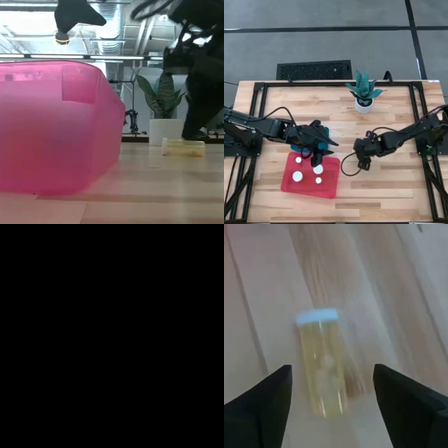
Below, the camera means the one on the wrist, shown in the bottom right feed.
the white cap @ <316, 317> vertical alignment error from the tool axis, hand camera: 20 millimeters up
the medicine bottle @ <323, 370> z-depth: 139 millimeters
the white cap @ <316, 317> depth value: 141 millimeters
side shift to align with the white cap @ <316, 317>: 3 millimeters to the left
